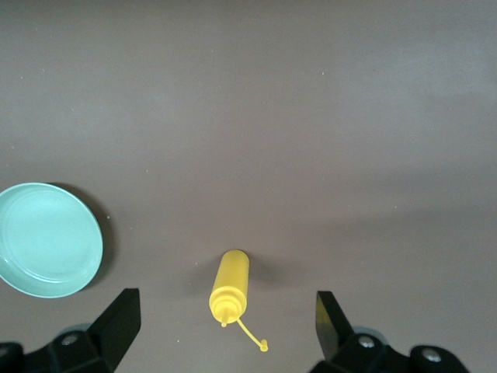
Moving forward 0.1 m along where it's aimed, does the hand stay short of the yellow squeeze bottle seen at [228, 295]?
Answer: Yep
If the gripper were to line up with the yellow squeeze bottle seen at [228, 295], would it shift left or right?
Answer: Left
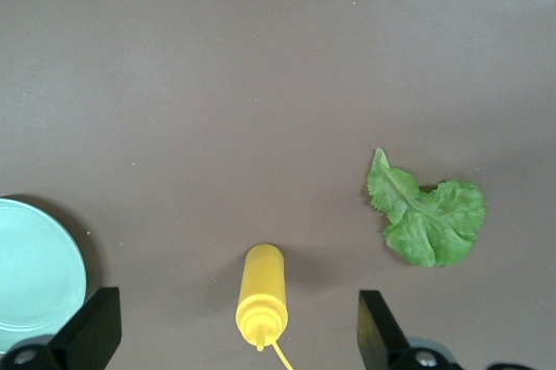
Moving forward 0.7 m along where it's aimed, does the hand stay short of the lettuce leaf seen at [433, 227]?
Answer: Nope
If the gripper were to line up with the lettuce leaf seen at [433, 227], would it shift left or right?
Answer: Right
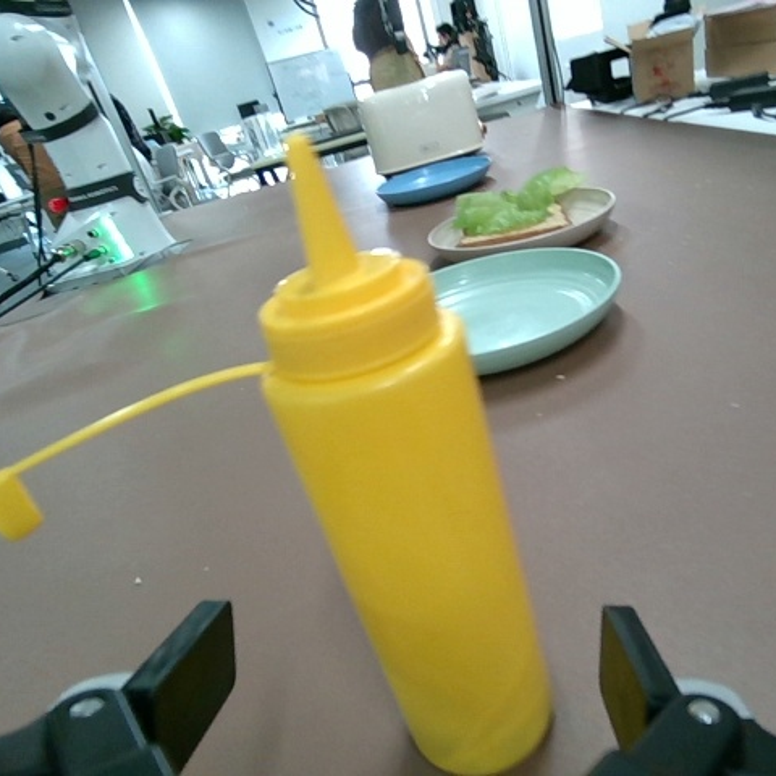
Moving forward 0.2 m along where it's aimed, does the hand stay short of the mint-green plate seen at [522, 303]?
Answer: Yep
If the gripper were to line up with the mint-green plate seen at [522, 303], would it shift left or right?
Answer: Right
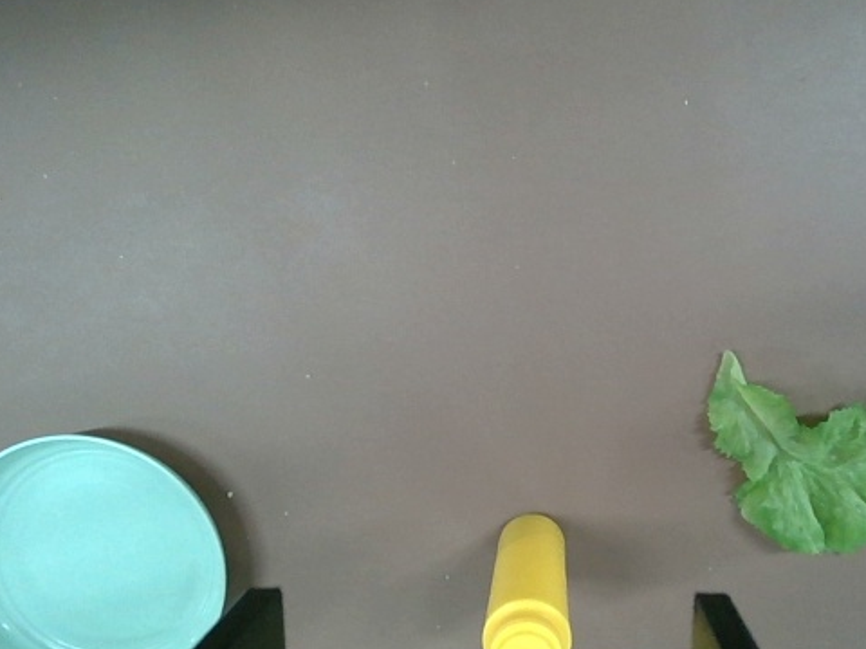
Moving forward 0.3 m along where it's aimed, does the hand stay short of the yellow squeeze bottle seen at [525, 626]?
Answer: Nope
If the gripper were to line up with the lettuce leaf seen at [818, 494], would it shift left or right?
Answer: Right
